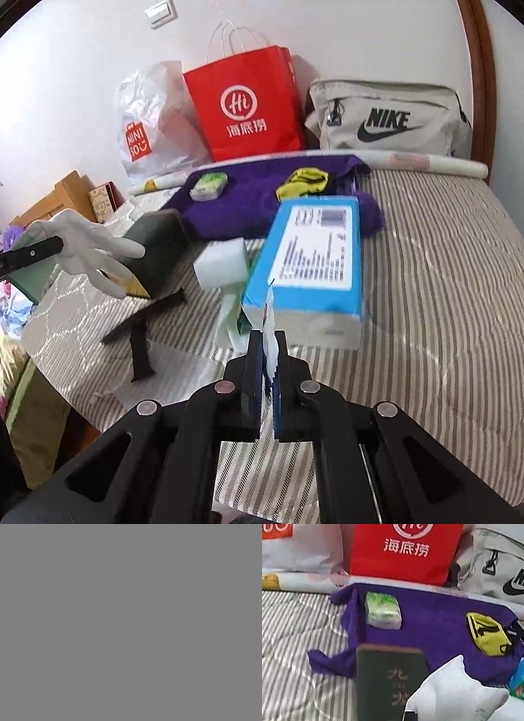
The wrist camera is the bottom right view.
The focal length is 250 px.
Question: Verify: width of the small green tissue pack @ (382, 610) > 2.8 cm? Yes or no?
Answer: yes

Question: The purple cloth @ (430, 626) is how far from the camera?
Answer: around 44 cm

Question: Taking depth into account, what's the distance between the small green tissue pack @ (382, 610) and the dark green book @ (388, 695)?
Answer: around 21 cm

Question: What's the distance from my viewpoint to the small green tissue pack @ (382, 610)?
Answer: around 40 cm

